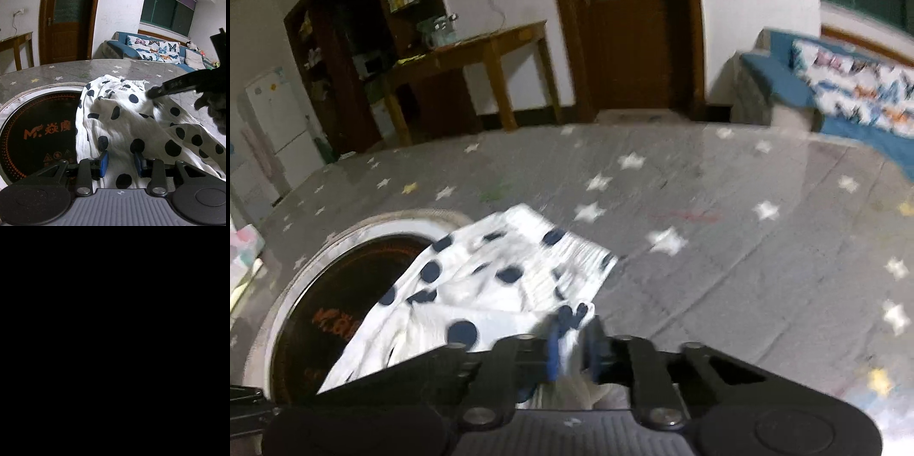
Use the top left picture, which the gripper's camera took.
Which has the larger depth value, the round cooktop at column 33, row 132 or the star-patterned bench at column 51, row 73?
star-patterned bench
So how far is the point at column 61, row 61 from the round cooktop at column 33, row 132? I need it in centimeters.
225.4
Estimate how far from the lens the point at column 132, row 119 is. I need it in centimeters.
17.7
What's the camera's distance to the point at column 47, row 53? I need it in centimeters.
186.4
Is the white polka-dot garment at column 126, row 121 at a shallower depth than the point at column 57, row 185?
no
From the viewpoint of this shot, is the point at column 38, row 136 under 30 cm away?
yes
